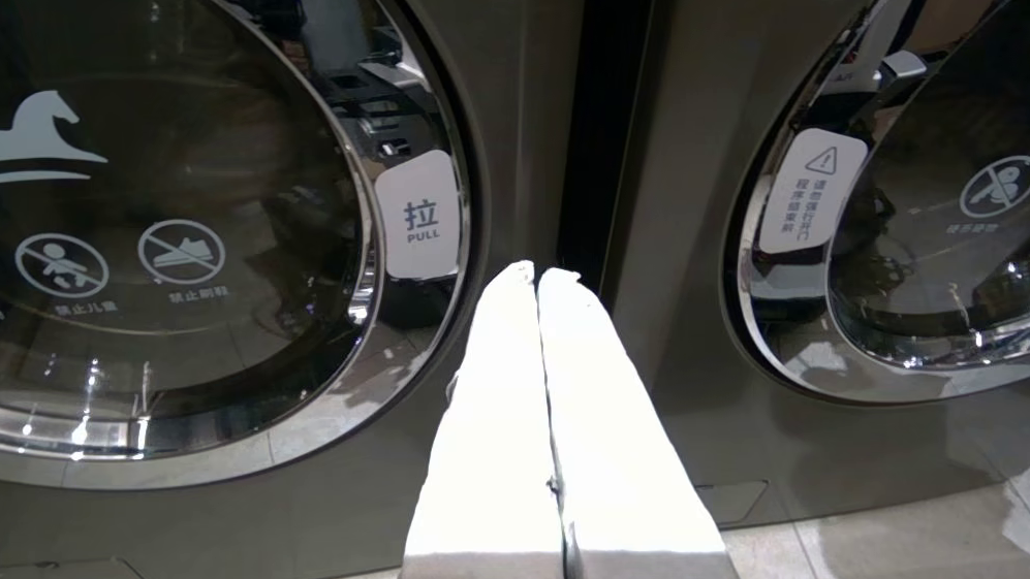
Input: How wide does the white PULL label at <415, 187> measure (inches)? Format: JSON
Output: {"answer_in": 2.0}
